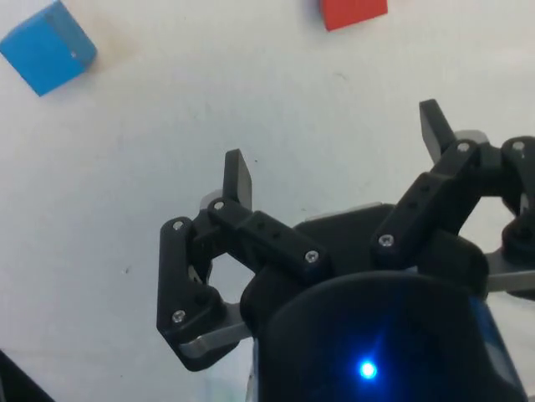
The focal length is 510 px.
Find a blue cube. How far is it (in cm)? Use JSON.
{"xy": [48, 46], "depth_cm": 40.5}
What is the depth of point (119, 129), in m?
0.506
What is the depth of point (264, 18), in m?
0.450
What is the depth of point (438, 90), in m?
0.499
